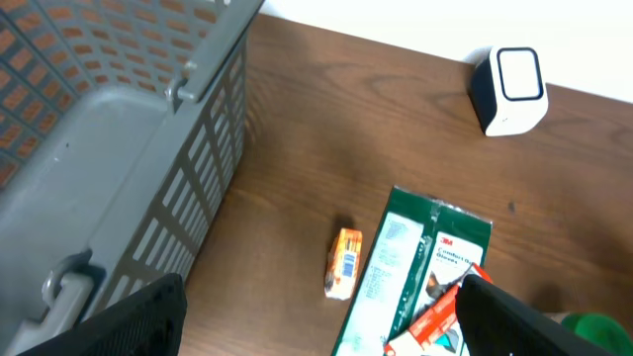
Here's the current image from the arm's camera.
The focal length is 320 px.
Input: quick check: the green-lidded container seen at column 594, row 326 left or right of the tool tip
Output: Right.
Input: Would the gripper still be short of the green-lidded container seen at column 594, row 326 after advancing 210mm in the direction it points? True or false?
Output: False.
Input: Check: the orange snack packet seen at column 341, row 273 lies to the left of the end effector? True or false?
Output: False.
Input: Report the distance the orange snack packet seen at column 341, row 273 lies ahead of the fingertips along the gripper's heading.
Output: Roughly 20.2cm.
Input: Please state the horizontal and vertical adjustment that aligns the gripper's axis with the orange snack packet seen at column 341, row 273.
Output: Right by 2.6cm, then down by 17.8cm.
